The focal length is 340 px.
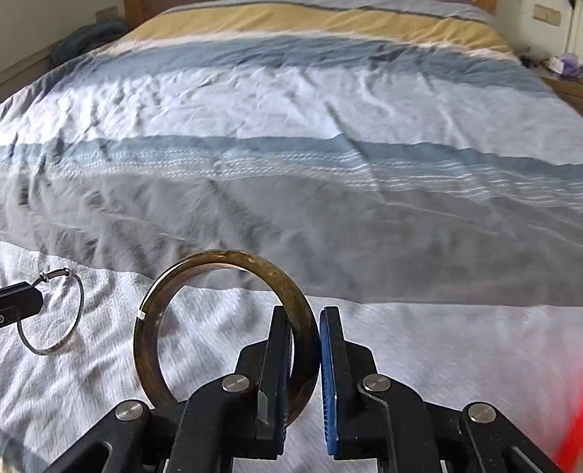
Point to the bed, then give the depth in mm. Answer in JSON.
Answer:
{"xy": [354, 162], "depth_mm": 381}

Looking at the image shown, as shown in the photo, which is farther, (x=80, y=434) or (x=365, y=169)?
(x=365, y=169)

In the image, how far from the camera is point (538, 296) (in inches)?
8.66

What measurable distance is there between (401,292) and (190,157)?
0.309m

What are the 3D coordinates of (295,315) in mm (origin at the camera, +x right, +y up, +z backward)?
(1, -26, -112)

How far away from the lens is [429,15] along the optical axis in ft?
3.157

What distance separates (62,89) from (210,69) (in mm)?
539

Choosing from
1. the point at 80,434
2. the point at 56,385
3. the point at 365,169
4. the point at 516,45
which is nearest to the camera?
the point at 80,434

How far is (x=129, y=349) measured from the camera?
0.226 meters

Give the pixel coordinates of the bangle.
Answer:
[220,328]

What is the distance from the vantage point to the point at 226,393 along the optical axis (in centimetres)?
7.4

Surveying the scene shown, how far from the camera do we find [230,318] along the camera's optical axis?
23.9cm

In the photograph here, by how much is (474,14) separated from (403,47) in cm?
49.3

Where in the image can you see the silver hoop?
(56, 314)

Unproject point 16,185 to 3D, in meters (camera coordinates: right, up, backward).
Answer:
(-0.439, 0.078, -0.413)

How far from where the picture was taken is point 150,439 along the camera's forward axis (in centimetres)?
6.2

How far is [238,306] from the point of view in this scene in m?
0.247

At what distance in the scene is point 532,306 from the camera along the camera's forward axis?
215mm

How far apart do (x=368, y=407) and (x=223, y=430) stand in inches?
1.34
